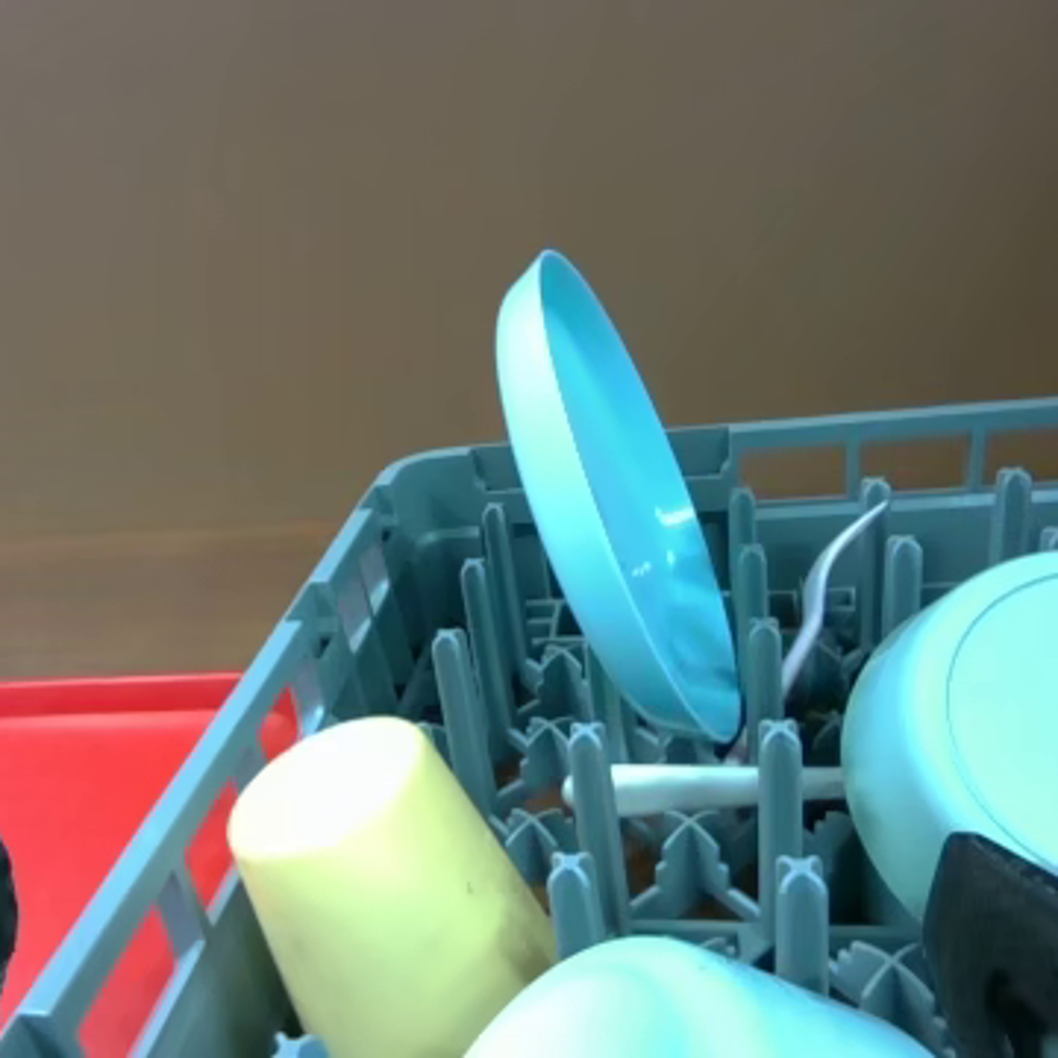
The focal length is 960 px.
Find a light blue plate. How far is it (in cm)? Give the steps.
Location: (627, 618)
Opposite edges: (525, 275), (697, 735)
Size in the image = sqrt((697 - 525)^2 + (735 - 275)^2) = 491 px
Real size: about 15.3 cm
Distance from the camera = focal length * real size / size in the image = 960 * 15.3 / 491 = 29.9 cm
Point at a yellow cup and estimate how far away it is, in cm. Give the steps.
Location: (404, 921)
Opposite edges: (276, 964), (488, 827)
Size in the image = sqrt((488 - 276)^2 + (964 - 827)^2) = 252 px
Real size: about 6.2 cm
Distance from the camera = focal length * real size / size in the image = 960 * 6.2 / 252 = 23.6 cm
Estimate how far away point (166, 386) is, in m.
0.656
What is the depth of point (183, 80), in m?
0.568
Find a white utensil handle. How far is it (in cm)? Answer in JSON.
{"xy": [659, 789], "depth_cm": 31.3}
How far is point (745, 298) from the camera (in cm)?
56.3
